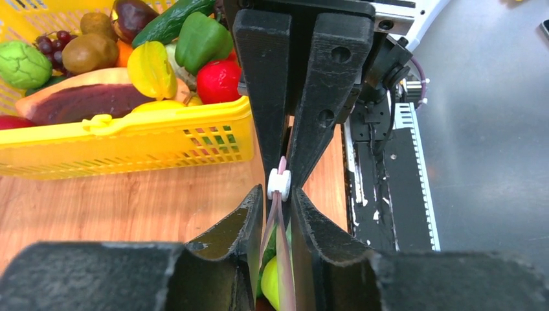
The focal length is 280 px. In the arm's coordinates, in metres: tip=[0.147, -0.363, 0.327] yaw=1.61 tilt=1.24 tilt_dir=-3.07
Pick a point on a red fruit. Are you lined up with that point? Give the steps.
Red fruit: at (218, 77)
Spot straight below the gripper: (277, 192)
Error right in the picture ≈ -0.102 m
Error up in the picture ≈ 0.206 m
Picture right, in the arm's axes = (cos(yaw), sin(yaw)) = (cos(1.61), sin(1.61)) = (-0.039, 0.999)
Picture up, in the arm's axes = (-sin(yaw), cos(yaw)) = (-0.999, -0.039)
Move = error right × picture right + error up × picture up = -0.102 × (-0.039, 0.999) + 0.206 × (-0.999, -0.039) = (-0.202, -0.110) m
Target = tip + move = (0.147, -0.363) + (-0.202, -0.110) = (-0.055, -0.473) m
Length of the move = √((-0.202)² + (-0.110)²) = 0.230 m
Lined up (within 0.02 m)? 0.230 ≥ 0.02, so no
